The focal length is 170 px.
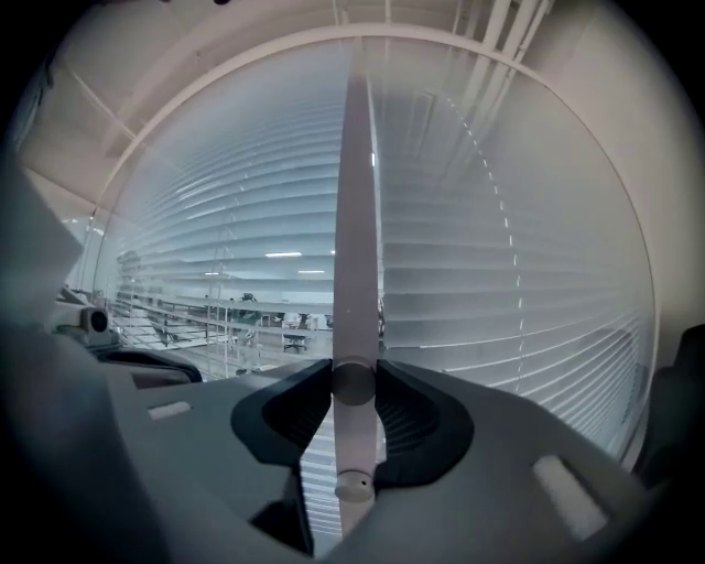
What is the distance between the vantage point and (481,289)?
0.462 feet

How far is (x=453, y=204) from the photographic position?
0.16m

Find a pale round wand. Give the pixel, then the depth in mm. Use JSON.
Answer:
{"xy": [355, 221], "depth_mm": 119}

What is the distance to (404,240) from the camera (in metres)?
0.15

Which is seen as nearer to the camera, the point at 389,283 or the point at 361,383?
the point at 361,383

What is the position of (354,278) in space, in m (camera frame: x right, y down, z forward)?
(0.000, 0.000, 0.114)

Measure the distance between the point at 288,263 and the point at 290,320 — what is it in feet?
0.20

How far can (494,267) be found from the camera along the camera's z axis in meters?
0.14

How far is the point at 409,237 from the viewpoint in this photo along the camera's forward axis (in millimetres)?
156

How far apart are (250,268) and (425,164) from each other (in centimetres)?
24.3

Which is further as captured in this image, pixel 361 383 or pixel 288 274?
pixel 288 274

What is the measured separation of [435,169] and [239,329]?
29.9cm

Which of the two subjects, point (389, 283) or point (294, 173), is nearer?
point (389, 283)

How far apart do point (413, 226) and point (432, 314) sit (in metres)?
0.09

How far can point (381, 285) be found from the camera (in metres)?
0.15

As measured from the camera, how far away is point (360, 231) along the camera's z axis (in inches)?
4.63

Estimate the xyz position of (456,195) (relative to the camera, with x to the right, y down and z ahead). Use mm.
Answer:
(118, -94, 161)

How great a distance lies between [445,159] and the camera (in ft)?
0.56
